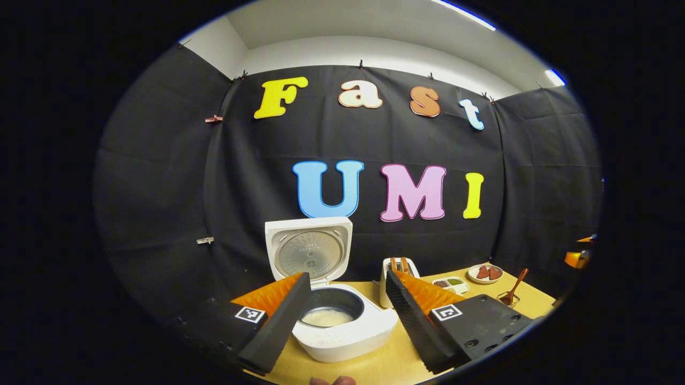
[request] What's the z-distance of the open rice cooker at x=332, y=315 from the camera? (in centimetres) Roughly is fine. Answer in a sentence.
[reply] The open rice cooker at x=332, y=315 has a depth from the camera of 42 cm.
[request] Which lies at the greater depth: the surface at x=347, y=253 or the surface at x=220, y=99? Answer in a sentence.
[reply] Of the pair the surface at x=347, y=253 and the surface at x=220, y=99, the one farther out is the surface at x=220, y=99.
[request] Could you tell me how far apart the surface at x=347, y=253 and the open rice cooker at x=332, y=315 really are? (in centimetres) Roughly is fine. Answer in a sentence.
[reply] The 3D distance between the surface at x=347, y=253 and the open rice cooker at x=332, y=315 comes to 25 cm.
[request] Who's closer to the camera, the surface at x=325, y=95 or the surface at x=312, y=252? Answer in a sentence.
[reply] In this photo, of the surface at x=325, y=95 and the surface at x=312, y=252, the one closer to the camera is the surface at x=312, y=252.
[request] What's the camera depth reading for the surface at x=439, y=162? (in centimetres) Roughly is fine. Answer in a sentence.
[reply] Relative to the camera, the surface at x=439, y=162 sits at a depth of 73 cm.
